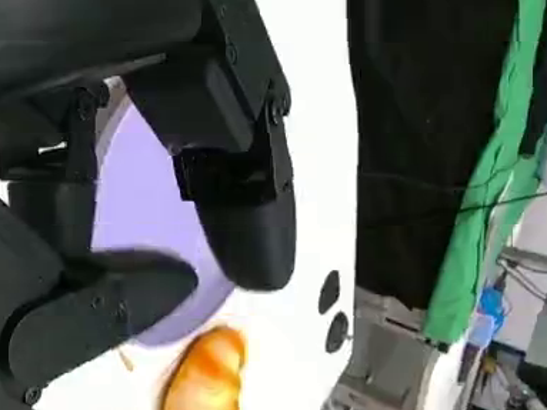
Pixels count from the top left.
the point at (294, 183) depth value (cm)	54.8
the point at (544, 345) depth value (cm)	126.2
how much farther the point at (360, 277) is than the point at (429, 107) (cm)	19.6
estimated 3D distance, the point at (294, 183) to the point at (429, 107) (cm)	46.5
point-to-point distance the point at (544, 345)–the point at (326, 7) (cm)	102.4
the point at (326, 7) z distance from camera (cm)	52.0
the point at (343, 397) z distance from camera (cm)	138.7
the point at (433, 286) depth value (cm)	105.5
